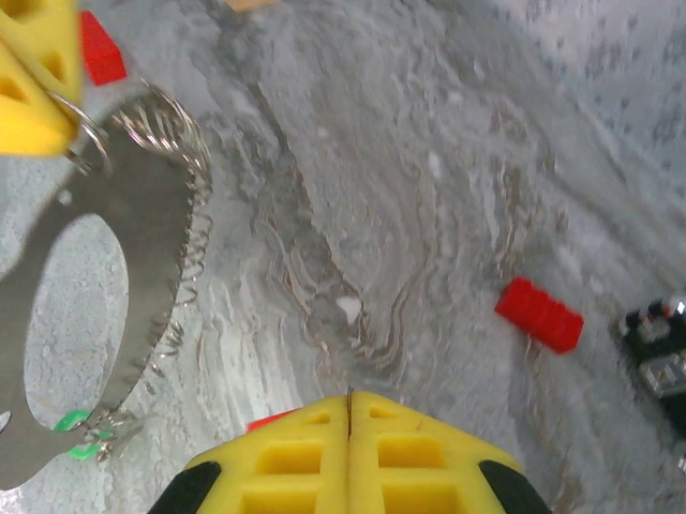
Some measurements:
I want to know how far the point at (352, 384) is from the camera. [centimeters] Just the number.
29.5
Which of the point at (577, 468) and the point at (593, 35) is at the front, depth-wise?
point at (577, 468)
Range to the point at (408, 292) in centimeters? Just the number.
33.9
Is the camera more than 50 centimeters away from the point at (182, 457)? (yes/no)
No.
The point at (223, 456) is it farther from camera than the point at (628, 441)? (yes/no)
No.
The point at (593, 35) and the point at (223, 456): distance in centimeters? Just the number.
62.7
